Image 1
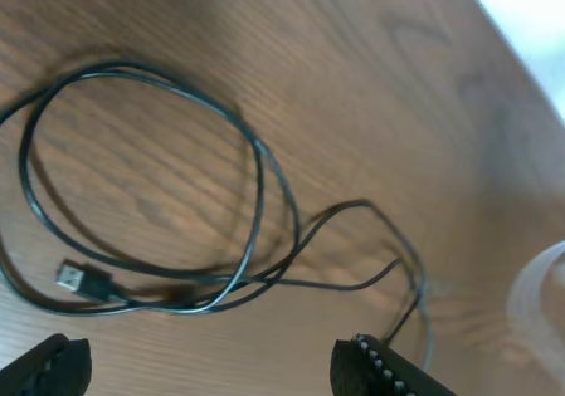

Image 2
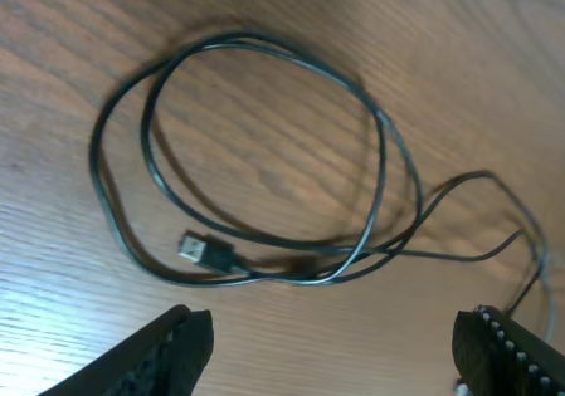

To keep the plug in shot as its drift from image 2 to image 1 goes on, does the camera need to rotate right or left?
Left.
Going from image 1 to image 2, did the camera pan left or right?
Left.
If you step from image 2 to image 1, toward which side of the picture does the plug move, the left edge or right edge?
Left edge.
